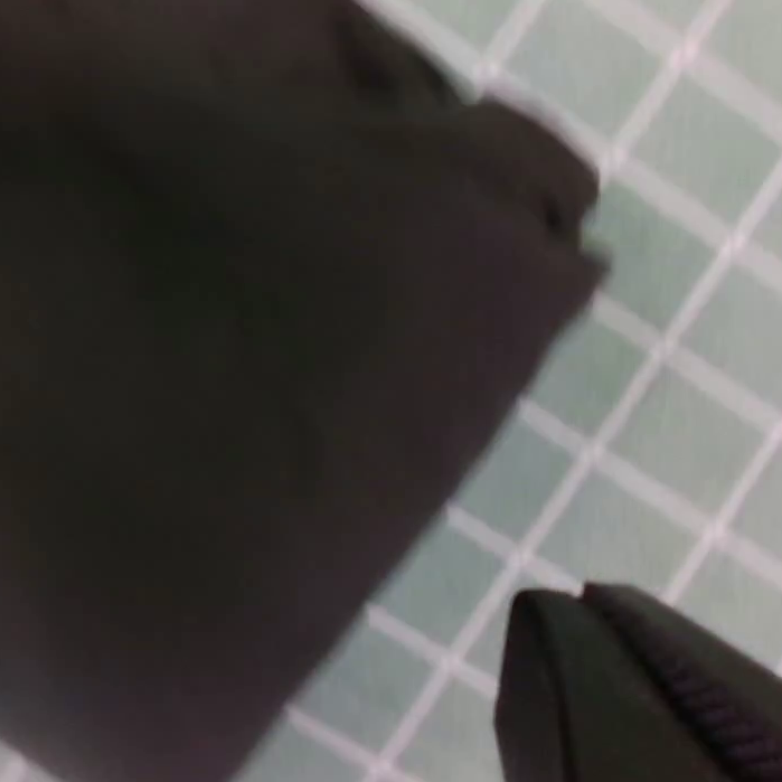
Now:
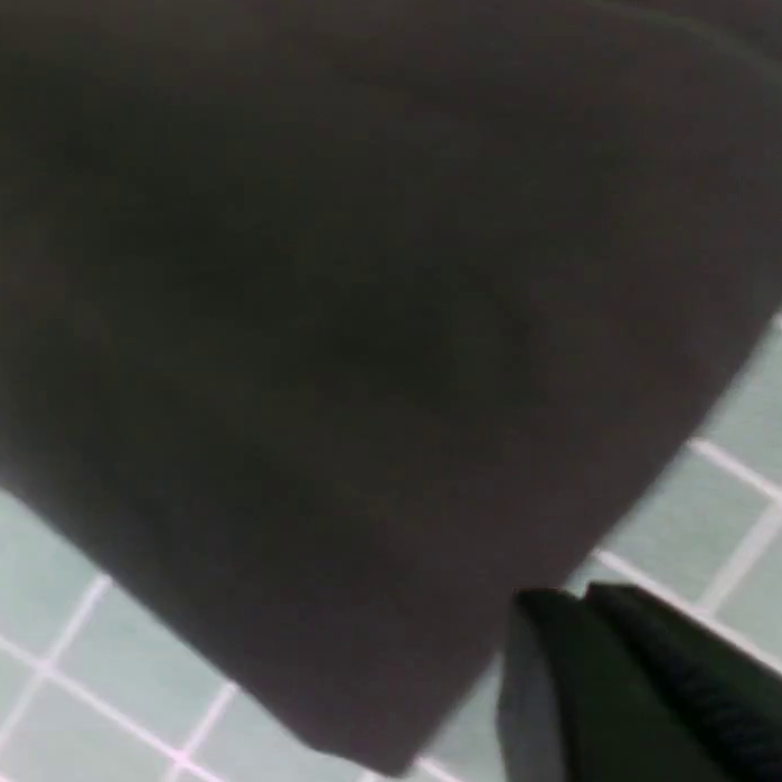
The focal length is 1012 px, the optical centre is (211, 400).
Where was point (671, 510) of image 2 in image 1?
[424, 573]
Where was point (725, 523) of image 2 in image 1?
[469, 583]
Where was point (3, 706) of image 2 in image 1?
out of view
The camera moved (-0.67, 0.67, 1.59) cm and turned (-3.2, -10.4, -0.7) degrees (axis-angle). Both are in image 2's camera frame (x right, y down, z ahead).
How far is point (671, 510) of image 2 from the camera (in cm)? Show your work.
Match in image 1: (424, 573)
Lens distortion: small
Corrected for the turn = (424, 573) rotated by (3.2, 10.4, 0.7) degrees = (621, 527)
Parallax in x = 621 - 671 = -50 px
Pixels from centre = 621 - 211 = 410 px
Depth = (focal length * move right - pixels from centre * move ahead) / parallax = (1012 * (-0.67) - 410 * 1.59) / (-50) = (-678.04 - 651.9) / (-50) = -1329.94 / (-50) = 26.6 cm
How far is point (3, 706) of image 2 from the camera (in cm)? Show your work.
Match in image 1: out of view, so can't triangulate
Depth ~ 29.4 cm
